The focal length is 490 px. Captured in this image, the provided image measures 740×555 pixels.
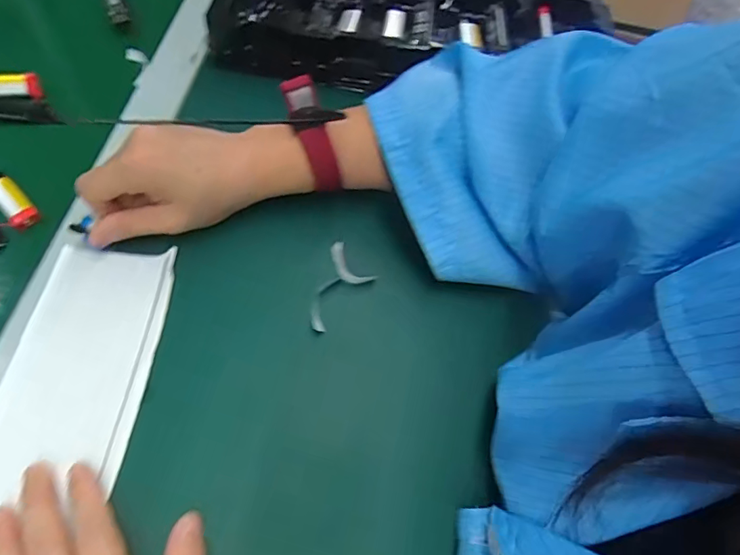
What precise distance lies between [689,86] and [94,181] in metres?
0.32

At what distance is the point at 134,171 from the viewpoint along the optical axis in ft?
0.94

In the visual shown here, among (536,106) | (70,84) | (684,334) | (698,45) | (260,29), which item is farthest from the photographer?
(70,84)

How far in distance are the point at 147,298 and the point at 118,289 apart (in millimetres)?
21

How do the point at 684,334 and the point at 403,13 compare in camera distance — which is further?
the point at 403,13

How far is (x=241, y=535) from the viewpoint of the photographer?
0.847 ft

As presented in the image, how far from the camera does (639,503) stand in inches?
7.85

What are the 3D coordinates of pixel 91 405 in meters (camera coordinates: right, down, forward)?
(-0.167, 0.076, 0.284)

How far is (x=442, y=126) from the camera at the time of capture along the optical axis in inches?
12.46

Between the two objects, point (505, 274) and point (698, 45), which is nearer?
point (698, 45)

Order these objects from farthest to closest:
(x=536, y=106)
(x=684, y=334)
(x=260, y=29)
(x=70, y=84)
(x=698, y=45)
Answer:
1. (x=70, y=84)
2. (x=260, y=29)
3. (x=536, y=106)
4. (x=698, y=45)
5. (x=684, y=334)

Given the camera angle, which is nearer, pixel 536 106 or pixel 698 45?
pixel 698 45

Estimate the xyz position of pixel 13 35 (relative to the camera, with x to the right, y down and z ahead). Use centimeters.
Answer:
(-63.0, -42.8, 83.5)

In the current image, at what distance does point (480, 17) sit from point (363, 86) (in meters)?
0.12

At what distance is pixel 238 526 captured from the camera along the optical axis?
261 millimetres

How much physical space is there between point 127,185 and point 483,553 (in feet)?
0.92

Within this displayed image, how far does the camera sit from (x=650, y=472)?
0.653 ft

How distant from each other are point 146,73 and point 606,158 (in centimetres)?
36.5

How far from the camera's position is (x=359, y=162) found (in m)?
0.34

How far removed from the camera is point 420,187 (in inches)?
12.58

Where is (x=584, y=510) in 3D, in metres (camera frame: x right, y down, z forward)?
(0.089, 0.098, 0.212)

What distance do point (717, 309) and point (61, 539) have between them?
294mm

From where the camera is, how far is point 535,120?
0.995 ft
